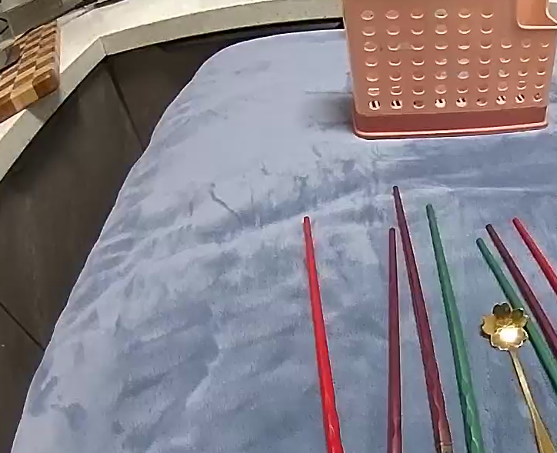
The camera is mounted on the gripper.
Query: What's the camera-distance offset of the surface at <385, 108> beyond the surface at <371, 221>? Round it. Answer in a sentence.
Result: The surface at <385, 108> sits deeper in the scene than the surface at <371, 221>, by 6 cm.
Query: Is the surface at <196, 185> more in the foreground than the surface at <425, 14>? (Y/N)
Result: N
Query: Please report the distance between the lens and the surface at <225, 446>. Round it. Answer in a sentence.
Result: The camera's distance to the surface at <225, 446> comes out to 24 cm.
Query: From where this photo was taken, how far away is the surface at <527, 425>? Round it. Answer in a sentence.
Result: The surface at <527, 425> sits 21 cm from the camera.
